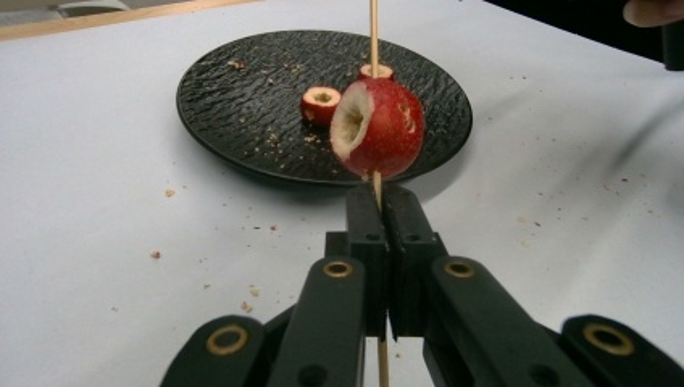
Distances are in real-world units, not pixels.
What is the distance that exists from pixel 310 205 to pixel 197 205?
63mm

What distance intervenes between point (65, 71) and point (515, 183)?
353 millimetres

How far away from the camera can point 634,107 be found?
1.073 feet

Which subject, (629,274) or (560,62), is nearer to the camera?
(629,274)

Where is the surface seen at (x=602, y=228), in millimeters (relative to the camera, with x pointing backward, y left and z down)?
(-212, -159, 21)

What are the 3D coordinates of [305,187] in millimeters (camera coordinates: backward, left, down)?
(-213, 22, -4)

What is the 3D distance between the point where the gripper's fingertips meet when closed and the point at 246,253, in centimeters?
8.8

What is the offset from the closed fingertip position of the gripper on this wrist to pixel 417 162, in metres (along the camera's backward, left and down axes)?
(-0.095, -0.035, -0.026)

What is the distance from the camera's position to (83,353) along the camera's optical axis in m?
0.137

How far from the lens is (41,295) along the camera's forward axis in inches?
5.95

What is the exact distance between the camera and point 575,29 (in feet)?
1.645

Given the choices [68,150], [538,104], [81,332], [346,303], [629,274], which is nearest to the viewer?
[346,303]

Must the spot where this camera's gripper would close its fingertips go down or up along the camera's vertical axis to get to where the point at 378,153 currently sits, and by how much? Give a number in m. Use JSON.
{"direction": "up", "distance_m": 0.018}

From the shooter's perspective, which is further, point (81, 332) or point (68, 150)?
point (68, 150)

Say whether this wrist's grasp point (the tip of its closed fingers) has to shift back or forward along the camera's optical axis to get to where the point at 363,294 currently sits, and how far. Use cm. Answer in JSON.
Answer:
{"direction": "back", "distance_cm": 4.9}

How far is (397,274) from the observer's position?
0.079 m

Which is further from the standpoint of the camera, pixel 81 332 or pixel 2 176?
pixel 2 176

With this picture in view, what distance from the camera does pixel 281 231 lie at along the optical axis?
188mm

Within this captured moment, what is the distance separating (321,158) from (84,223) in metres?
0.130

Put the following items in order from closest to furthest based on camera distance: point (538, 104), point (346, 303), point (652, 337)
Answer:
1. point (346, 303)
2. point (652, 337)
3. point (538, 104)

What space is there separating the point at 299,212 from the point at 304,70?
151 mm

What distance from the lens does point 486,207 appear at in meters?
0.216

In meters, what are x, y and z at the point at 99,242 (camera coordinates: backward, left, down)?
(-0.172, 0.121, 0.024)

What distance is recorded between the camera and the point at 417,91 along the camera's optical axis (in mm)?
283

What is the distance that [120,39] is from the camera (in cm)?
32.7

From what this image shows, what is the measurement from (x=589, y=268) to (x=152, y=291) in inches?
8.78

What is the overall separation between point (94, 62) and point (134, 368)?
0.893 ft
